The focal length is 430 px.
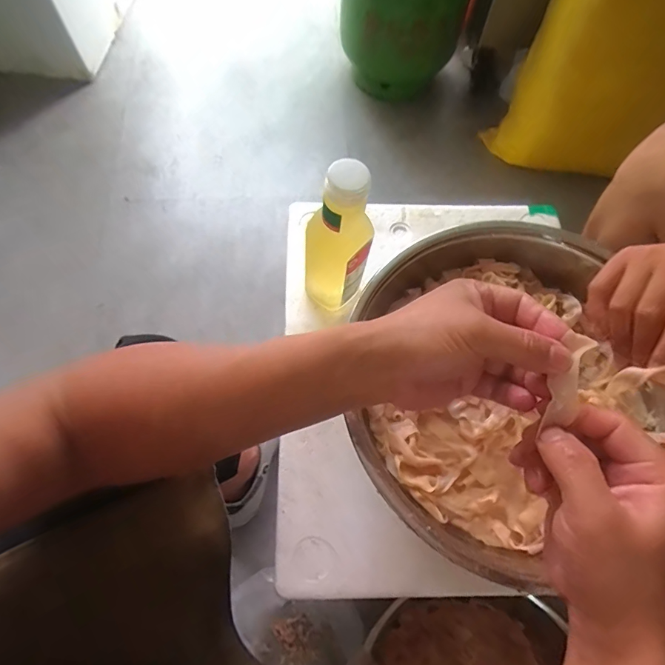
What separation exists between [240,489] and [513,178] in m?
0.994

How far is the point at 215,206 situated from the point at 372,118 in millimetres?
475

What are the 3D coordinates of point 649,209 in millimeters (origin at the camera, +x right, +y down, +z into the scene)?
(380, -147, 513)

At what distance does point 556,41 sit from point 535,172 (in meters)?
0.301

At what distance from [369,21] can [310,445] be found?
1.010 meters

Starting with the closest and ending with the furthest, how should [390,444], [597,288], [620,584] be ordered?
1. [620,584]
2. [597,288]
3. [390,444]

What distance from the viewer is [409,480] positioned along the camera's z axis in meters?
0.410

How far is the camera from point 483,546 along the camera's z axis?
39.4 centimetres

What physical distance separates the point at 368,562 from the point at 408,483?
4.03 inches

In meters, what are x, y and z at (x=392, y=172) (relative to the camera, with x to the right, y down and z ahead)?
(0.157, -0.419, 1.124)

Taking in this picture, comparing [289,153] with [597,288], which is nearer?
[597,288]

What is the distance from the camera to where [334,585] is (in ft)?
1.406

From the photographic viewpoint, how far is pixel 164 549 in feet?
1.198

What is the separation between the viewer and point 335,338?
0.907ft

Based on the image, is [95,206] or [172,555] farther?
[95,206]

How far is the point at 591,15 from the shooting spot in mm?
781

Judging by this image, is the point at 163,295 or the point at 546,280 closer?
the point at 546,280

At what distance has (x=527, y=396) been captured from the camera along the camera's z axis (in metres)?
0.277

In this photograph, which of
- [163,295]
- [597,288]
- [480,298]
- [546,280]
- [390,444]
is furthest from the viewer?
[163,295]

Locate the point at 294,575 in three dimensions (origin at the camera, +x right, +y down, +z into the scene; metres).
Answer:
(-0.038, 0.241, 0.425)

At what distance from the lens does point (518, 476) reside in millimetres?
426

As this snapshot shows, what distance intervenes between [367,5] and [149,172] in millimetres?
643

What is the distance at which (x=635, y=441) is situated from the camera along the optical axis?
24.2cm
